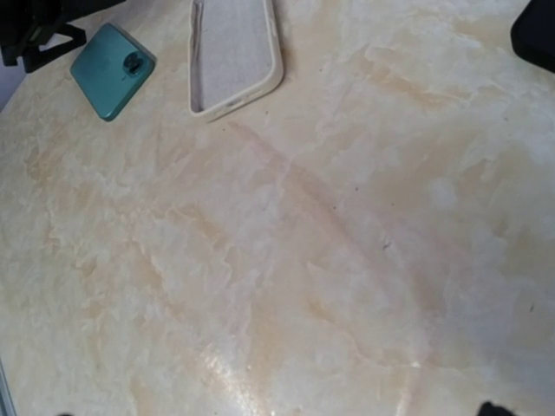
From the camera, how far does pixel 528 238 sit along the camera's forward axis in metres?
0.180

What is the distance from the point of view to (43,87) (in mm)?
510

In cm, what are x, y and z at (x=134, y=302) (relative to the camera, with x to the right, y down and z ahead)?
(-9.4, 6.4, 29.1)

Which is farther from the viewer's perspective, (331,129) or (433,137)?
(331,129)

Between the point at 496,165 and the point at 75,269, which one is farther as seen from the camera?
the point at 75,269

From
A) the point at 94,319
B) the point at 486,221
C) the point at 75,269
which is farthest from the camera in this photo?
the point at 75,269

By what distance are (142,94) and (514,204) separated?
31.0cm

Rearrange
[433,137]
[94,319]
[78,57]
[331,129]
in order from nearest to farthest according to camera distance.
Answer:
1. [433,137]
2. [331,129]
3. [94,319]
4. [78,57]

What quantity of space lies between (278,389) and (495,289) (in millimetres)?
116

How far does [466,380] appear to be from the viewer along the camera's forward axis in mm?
173

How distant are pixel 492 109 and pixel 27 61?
44.0 centimetres

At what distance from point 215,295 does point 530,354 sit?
0.557 feet

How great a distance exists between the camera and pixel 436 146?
21.8 centimetres

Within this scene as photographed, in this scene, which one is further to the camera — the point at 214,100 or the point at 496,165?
the point at 214,100

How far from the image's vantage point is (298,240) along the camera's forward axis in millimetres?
242

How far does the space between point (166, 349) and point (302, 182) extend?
0.132 metres

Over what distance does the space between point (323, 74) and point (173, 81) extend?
0.144 metres

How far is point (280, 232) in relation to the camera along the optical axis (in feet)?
0.818

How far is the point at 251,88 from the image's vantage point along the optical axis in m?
0.287

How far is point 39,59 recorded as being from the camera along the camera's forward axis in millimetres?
426

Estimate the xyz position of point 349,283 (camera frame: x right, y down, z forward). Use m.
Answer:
(0.038, 0.038, 0.217)

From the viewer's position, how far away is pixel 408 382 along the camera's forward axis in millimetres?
186

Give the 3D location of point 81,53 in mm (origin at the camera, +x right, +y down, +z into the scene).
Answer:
(-220, -177, 466)
